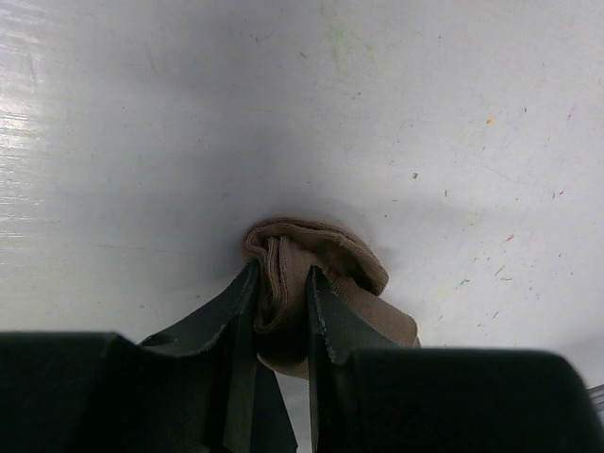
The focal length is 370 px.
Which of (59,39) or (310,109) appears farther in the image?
(310,109)

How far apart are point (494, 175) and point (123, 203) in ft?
0.574

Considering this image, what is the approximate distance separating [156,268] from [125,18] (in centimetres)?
8.5

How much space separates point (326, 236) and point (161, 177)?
67 mm

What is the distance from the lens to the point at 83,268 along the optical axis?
0.426 ft

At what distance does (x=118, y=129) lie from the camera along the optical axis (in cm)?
11.1

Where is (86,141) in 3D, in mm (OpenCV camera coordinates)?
(-64, -26, 109)

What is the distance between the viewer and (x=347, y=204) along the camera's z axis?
6.39 inches

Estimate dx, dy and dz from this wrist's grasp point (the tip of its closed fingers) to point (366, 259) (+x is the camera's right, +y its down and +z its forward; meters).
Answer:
(0.035, -0.005, 0.011)

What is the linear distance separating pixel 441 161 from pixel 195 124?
11.2cm

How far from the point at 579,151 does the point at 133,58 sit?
0.234 metres

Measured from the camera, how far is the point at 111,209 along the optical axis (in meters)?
0.123

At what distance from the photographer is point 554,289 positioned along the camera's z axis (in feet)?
0.974

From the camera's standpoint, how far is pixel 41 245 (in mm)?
120

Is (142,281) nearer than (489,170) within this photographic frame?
Yes

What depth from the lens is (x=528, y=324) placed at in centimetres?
31.4

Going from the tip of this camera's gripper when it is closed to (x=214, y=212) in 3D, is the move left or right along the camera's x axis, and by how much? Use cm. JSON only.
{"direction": "left", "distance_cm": 2.6}

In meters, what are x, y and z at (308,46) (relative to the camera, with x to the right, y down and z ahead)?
(0.002, -0.059, 0.120)

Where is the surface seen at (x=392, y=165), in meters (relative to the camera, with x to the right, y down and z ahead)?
(0.040, -0.028, 0.161)

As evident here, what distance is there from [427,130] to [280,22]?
0.258 feet

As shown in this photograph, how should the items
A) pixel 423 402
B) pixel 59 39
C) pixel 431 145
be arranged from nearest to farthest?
pixel 423 402
pixel 59 39
pixel 431 145

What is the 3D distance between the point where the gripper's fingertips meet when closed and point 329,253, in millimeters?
21

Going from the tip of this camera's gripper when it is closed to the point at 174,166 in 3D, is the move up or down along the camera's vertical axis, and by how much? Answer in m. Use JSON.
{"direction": "up", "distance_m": 0.039}

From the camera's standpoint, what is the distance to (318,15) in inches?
4.56

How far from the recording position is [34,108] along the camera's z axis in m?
0.100

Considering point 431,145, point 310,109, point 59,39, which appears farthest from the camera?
point 431,145

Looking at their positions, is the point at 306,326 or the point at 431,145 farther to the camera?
the point at 431,145
